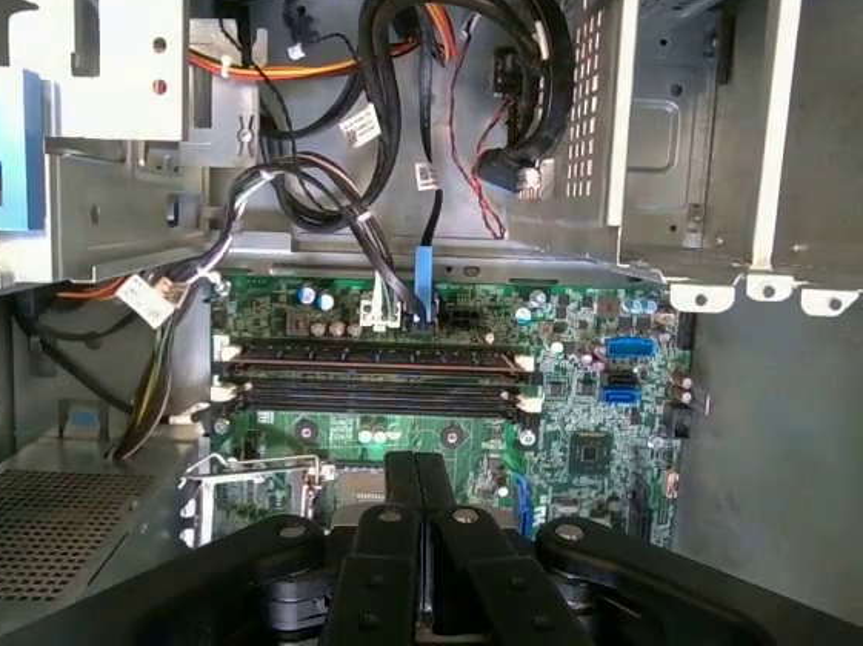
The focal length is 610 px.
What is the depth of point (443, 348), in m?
0.31
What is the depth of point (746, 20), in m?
0.27
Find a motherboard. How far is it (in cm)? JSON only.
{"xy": [549, 392], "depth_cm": 31.1}
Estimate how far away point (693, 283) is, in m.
0.16
